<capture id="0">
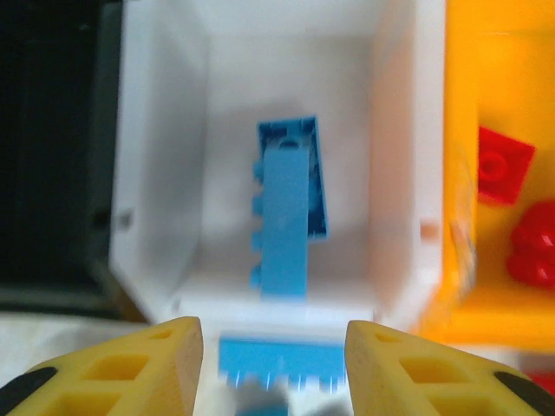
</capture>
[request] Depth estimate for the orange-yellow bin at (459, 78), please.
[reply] 0.118 meters
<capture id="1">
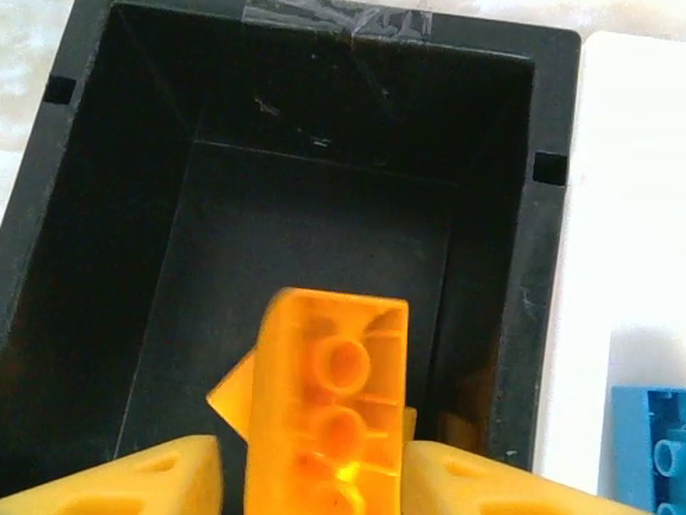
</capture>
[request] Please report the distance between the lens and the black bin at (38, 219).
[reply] 0.118 meters
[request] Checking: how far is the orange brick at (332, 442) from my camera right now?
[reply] 0.120 meters
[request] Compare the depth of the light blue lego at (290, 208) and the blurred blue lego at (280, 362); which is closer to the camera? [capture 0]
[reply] The light blue lego
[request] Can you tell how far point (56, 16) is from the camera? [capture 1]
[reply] 0.219 meters
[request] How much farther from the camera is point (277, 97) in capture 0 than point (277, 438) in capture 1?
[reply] 0.082 meters
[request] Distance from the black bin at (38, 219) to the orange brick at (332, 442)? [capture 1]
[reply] 0.082 meters
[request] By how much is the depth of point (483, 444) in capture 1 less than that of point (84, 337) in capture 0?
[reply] 0.098 meters
